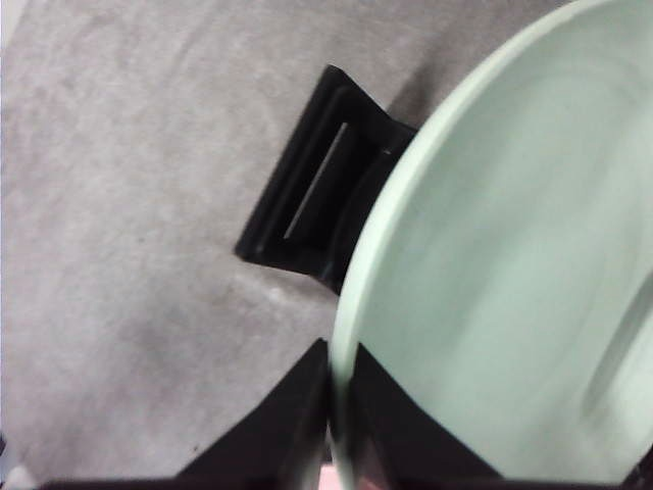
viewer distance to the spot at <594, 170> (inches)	7
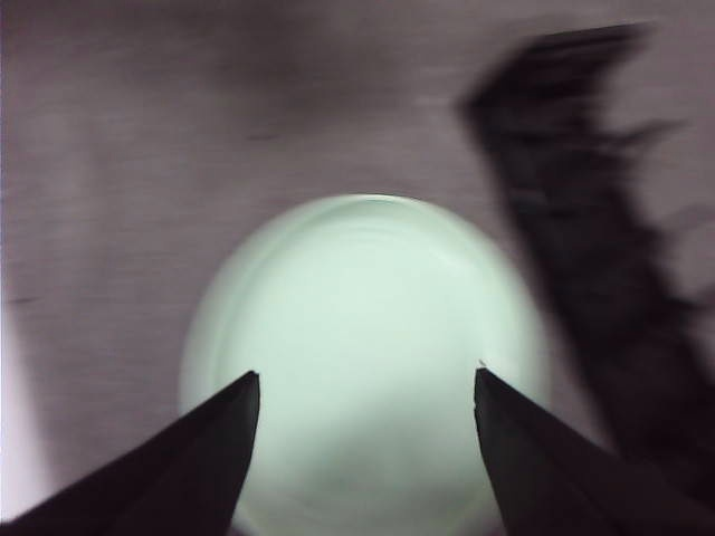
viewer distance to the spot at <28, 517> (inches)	3
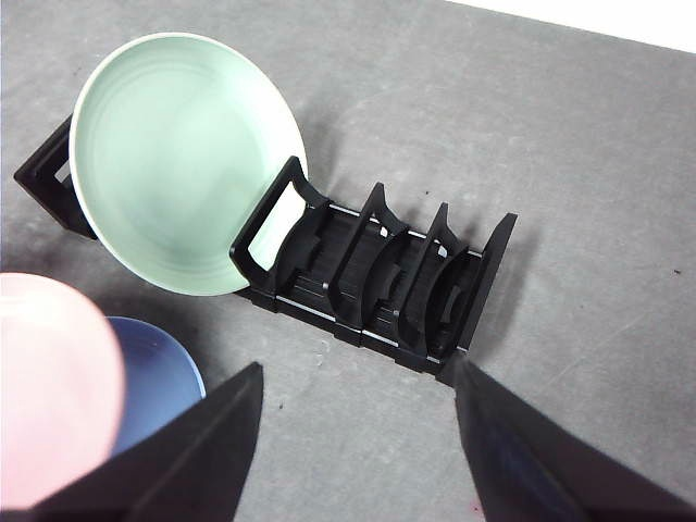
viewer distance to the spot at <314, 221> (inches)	17
